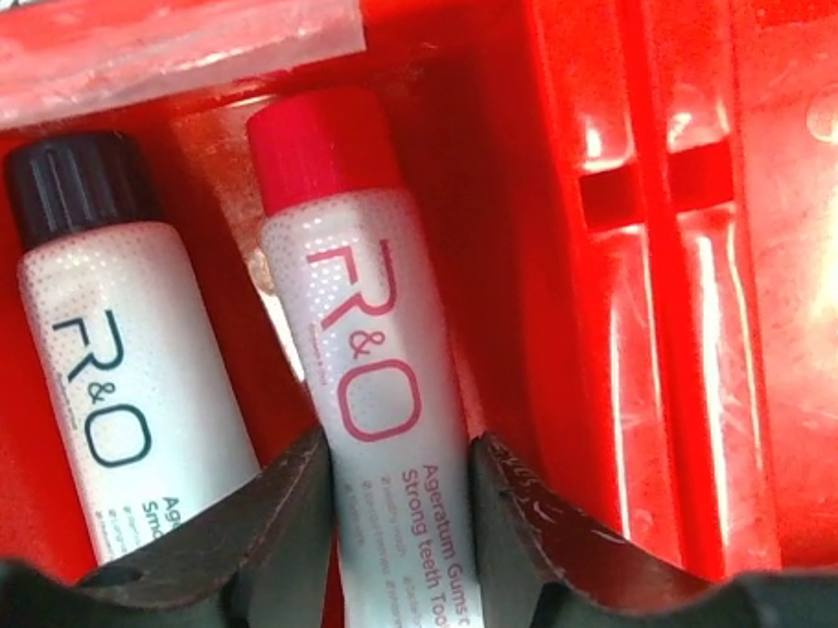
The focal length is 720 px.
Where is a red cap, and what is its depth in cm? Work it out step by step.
Location: (321, 146)
Edges: (255, 161), (390, 132)
Size in pixels = sqrt((390 - 255)^2 + (161 - 132)^2) = 138 px
Actual size: about 2.5 cm
Depth = focal length * actual size / size in pixels = 720 * 2.5 / 138 = 13.0 cm
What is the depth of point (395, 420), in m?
0.126
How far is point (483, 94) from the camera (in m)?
0.145
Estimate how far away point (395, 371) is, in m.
0.125
